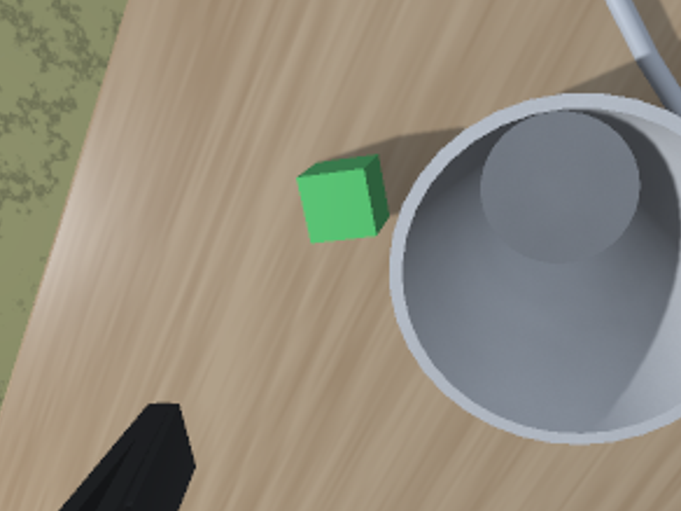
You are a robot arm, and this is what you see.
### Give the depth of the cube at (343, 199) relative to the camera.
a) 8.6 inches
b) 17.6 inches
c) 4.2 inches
a)

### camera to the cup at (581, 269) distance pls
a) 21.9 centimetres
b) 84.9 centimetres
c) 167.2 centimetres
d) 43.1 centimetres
a)

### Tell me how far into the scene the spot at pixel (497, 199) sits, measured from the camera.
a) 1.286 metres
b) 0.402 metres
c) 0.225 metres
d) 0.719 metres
c)

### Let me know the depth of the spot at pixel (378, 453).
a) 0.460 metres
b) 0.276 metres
b)

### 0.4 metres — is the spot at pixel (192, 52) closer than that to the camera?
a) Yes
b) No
a)

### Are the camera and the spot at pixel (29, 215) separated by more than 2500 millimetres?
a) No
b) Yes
a)

